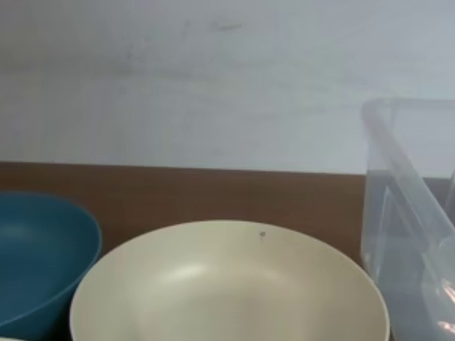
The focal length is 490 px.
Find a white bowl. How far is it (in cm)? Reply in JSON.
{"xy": [228, 317], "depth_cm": 37.2}
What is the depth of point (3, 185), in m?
0.58
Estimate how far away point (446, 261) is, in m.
0.19
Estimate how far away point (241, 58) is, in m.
0.56
